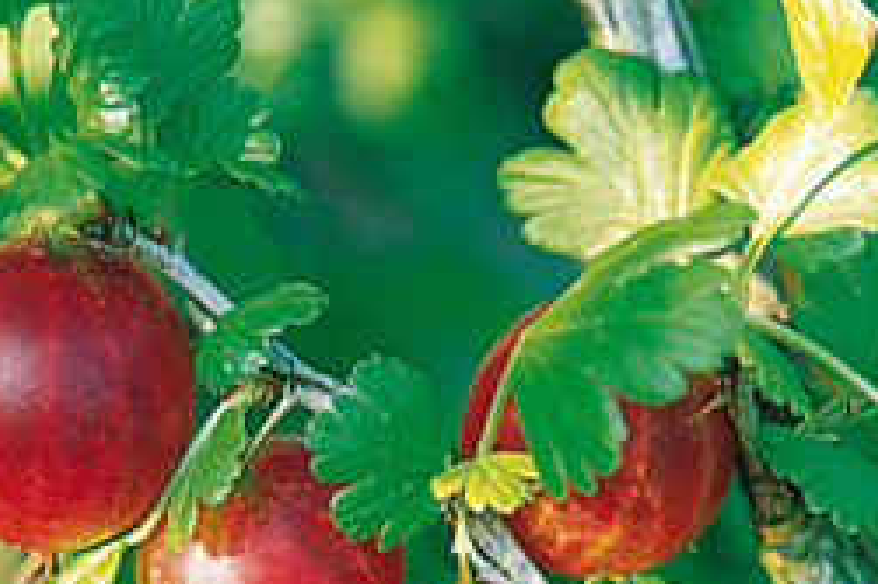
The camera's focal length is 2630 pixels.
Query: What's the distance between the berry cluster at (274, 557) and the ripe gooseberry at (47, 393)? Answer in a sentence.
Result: The vector from the berry cluster at (274, 557) to the ripe gooseberry at (47, 393) has a length of 1.9 cm.
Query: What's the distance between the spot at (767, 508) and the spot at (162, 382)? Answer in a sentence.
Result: The vector from the spot at (767, 508) to the spot at (162, 382) has a length of 4.2 cm.
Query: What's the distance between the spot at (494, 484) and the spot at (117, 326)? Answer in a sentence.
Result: The vector from the spot at (494, 484) to the spot at (117, 326) has a length of 2.6 cm.
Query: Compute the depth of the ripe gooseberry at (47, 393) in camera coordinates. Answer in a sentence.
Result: Seen from the camera, the ripe gooseberry at (47, 393) lies at a depth of 16.2 cm.
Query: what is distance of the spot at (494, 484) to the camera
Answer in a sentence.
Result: In camera coordinates, the spot at (494, 484) has a depth of 16.1 cm.
